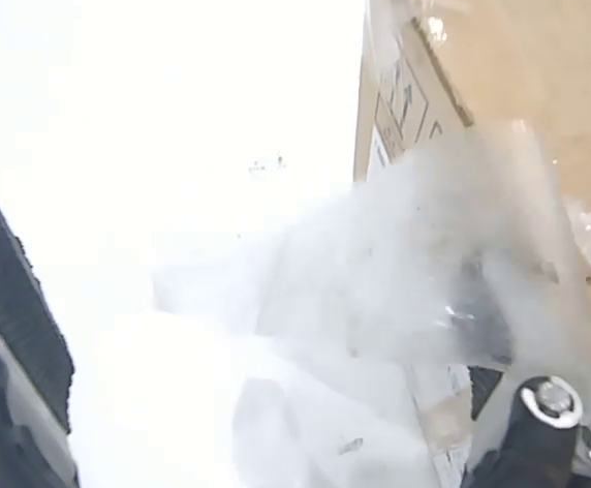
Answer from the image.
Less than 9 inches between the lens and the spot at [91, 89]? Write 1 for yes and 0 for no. 0
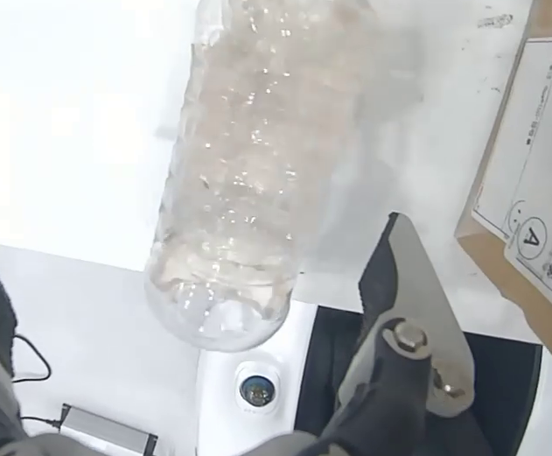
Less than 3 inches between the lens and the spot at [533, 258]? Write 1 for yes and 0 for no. 0
